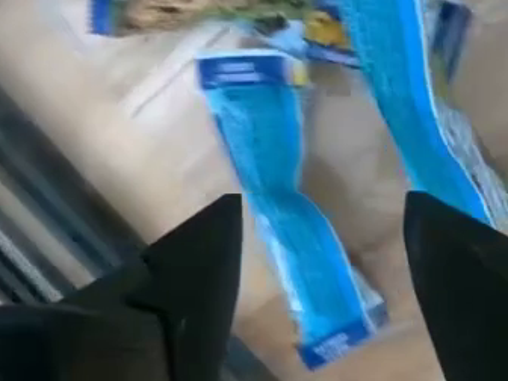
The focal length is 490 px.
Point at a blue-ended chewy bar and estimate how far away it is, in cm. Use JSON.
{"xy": [253, 79], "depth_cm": 17.0}
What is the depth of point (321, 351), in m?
0.19
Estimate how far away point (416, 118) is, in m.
0.15
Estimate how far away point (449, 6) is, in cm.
16.4
